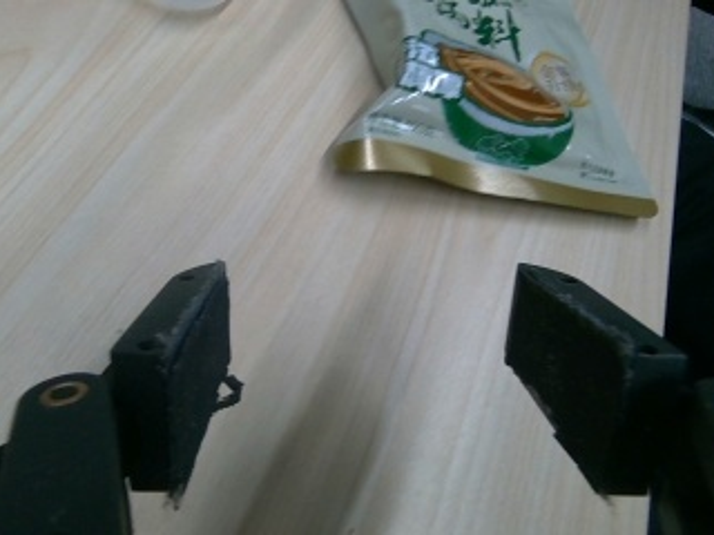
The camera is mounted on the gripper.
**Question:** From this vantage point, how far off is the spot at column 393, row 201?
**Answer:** 0.166 m

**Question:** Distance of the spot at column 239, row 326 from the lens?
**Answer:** 0.135 m

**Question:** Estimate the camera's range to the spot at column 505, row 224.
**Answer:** 0.174 m

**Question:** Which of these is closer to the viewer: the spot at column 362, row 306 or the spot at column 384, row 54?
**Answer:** the spot at column 362, row 306

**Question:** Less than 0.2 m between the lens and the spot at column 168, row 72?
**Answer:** yes

